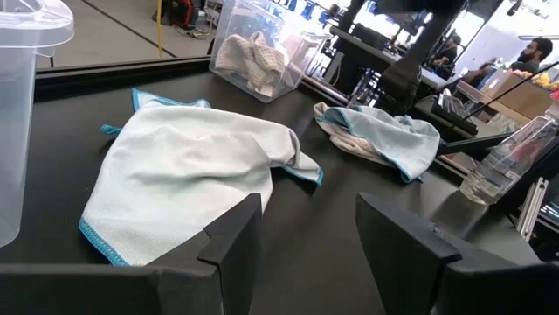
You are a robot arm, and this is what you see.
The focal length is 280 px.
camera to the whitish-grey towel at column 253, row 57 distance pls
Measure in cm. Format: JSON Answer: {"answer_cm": 51.8}
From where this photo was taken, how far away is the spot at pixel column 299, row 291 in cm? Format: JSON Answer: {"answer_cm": 23.9}
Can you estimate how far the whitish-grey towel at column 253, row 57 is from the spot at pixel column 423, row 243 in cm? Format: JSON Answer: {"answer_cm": 50.5}
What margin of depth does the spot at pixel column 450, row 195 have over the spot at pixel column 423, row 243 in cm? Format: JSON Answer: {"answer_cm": 51.1}
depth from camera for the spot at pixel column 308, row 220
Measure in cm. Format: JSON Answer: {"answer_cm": 31.9}
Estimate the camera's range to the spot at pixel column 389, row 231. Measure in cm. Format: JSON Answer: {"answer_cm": 8.0}
